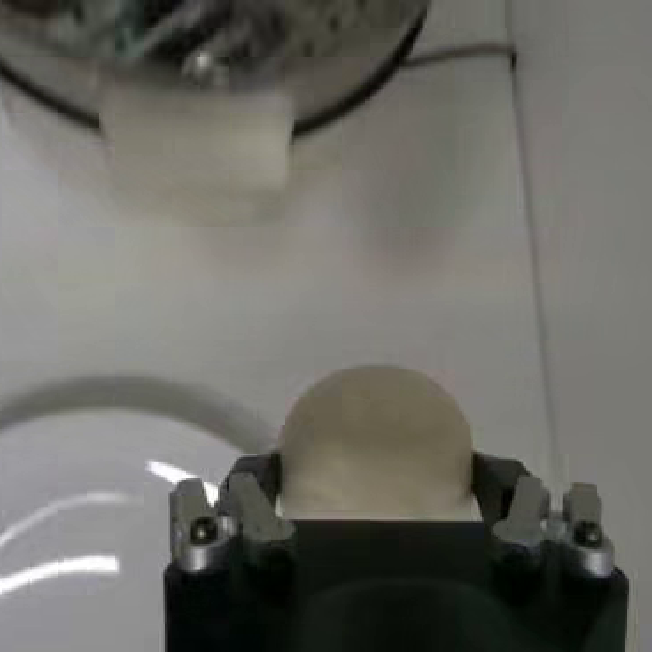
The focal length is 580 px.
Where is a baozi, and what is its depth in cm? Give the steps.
Pixel: (376, 443)
Endpoints: (279, 442), (472, 442)
Span in pixels = 472 - 279 = 193 px
Real span ≈ 7.5 cm
Distance = focal length × real span / span in pixels = 580 × 7.5 / 193 = 22.5 cm
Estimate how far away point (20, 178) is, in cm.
42.1
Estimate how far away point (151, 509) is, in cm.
40.8
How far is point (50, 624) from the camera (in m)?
0.39
